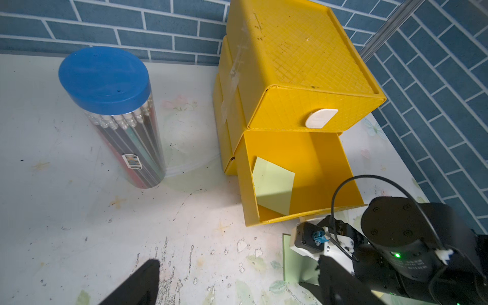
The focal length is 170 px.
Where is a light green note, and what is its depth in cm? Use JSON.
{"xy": [273, 185], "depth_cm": 29.7}
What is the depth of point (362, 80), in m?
0.24
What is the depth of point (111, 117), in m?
0.16
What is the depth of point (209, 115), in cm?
42.3
